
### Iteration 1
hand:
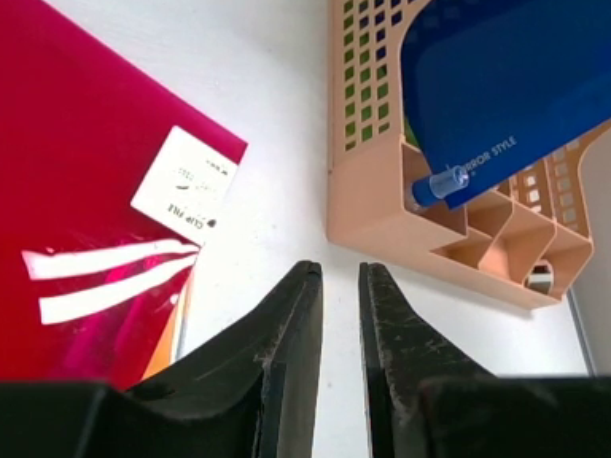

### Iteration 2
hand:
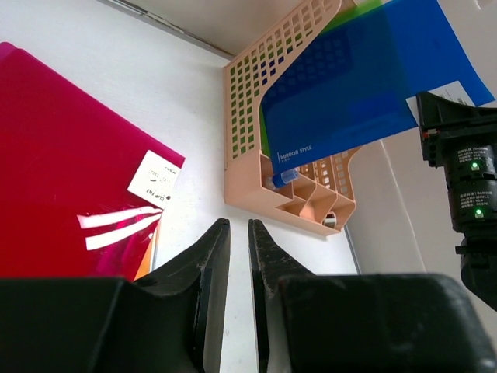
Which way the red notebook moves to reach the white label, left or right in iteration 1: right.
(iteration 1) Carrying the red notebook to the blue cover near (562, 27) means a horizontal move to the right in the frame.
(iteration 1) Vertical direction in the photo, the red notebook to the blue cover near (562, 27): up.
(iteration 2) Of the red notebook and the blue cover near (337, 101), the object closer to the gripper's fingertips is the red notebook.
